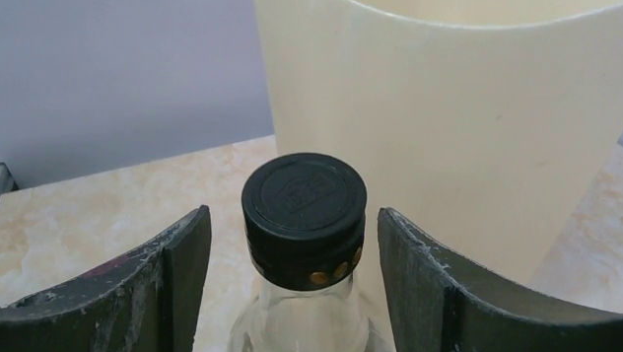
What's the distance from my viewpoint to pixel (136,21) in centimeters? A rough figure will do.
45

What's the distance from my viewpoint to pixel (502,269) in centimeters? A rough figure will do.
28

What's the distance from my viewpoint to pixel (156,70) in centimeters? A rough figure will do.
49

